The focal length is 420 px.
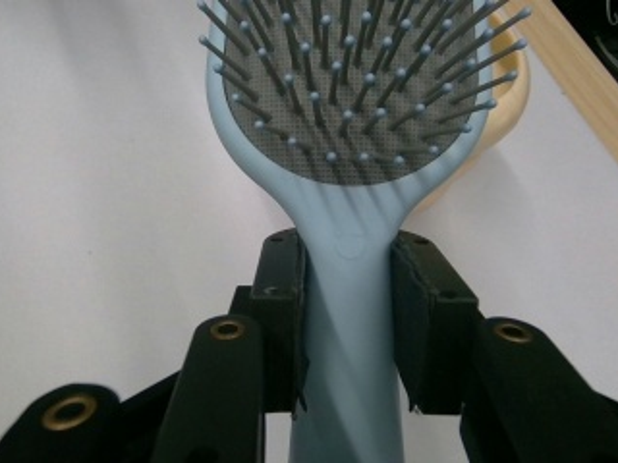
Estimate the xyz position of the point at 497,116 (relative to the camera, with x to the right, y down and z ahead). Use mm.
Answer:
(84, -51, 188)

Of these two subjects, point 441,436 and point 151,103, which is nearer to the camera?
point 441,436

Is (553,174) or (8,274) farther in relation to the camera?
(553,174)

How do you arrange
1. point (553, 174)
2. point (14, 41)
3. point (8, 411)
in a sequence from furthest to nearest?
point (553, 174), point (14, 41), point (8, 411)

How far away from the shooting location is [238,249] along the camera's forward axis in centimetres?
23.9

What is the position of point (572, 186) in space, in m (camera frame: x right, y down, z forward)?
(0.192, -0.033, 0.307)

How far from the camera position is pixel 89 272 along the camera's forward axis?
0.718 feet

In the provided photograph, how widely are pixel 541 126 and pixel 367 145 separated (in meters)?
0.30

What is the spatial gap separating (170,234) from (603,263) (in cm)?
28.4

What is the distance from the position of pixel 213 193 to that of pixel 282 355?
196 millimetres

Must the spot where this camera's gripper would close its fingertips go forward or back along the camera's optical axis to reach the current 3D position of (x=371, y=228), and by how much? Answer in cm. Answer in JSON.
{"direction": "back", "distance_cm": 3.2}

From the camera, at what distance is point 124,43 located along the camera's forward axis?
0.28 metres

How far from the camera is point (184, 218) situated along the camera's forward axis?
0.787ft

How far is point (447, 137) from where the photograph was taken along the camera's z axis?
0.259ft

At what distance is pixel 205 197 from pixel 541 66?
29.7 centimetres

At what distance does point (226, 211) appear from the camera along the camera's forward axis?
24.7 cm

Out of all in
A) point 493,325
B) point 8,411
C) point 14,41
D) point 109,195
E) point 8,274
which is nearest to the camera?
point 493,325

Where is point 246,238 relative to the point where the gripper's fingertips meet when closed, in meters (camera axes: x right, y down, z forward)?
(-0.043, -0.003, 0.130)

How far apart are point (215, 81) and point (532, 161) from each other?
0.29m

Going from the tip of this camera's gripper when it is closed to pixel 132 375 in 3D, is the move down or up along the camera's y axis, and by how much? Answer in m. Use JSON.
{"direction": "down", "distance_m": 0.064}

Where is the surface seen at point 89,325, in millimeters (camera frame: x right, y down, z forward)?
(-111, 47, 209)

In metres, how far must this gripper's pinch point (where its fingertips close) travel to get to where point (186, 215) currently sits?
0.15

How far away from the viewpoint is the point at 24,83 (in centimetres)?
25.1

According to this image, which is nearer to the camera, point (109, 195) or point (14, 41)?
point (109, 195)

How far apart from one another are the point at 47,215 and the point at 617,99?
1.534 ft

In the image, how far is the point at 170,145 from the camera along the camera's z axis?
25.6 cm

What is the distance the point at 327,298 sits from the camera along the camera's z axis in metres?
0.08
